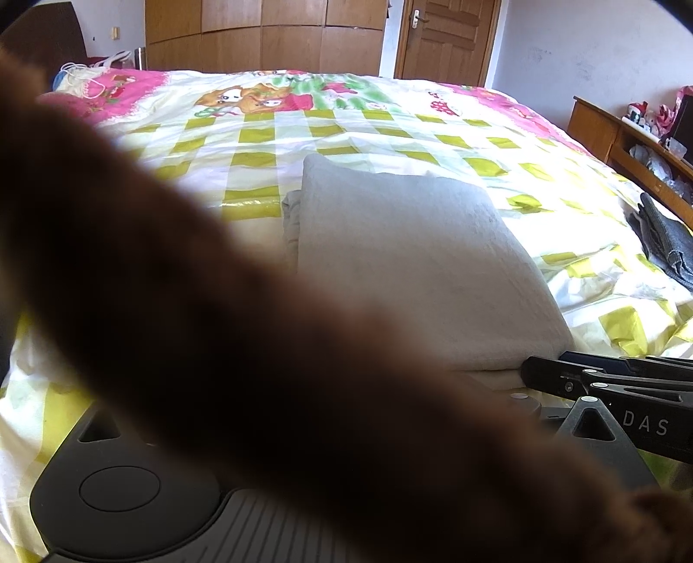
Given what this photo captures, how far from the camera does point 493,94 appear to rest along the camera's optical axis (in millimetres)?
1098

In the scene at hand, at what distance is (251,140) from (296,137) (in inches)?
2.61

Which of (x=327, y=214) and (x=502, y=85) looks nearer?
(x=327, y=214)

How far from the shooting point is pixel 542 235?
316 millimetres

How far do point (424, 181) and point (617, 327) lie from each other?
0.238 meters

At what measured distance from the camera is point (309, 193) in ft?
0.763

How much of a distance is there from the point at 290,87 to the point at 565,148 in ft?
2.479

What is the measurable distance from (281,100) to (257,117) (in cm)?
15.9

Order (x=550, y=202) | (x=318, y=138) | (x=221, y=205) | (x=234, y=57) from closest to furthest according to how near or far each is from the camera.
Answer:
(x=221, y=205) → (x=550, y=202) → (x=318, y=138) → (x=234, y=57)

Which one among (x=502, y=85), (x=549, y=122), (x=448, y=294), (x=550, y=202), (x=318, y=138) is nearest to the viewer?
(x=448, y=294)

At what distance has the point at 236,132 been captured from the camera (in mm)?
451

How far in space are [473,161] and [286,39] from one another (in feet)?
6.710

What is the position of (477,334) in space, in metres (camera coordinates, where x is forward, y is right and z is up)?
(0.177, 0.074, -0.020)

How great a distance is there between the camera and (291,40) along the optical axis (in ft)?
5.437

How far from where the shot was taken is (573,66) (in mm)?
1462

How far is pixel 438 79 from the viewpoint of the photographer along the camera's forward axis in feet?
7.982

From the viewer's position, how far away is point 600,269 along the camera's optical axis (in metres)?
0.289

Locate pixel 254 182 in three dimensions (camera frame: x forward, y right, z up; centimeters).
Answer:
(31.8, -9.9, 12.4)

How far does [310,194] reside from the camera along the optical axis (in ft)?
0.763

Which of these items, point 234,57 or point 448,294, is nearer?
point 448,294

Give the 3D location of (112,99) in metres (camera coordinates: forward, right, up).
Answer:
(0.687, -0.760, 0.646)

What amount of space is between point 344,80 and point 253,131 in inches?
24.51

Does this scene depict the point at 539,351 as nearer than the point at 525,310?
Yes
